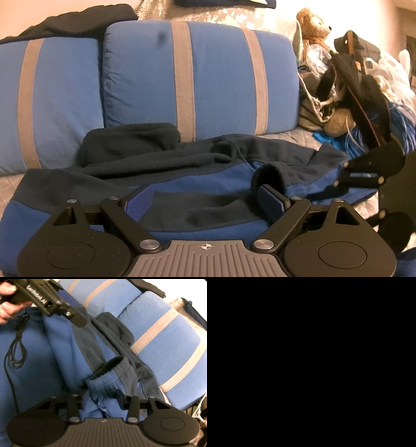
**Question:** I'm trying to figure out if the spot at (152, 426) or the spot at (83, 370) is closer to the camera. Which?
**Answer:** The spot at (152, 426).

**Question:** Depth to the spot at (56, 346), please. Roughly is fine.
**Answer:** 22 centimetres.

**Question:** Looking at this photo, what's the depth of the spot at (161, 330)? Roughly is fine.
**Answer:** 35 centimetres.

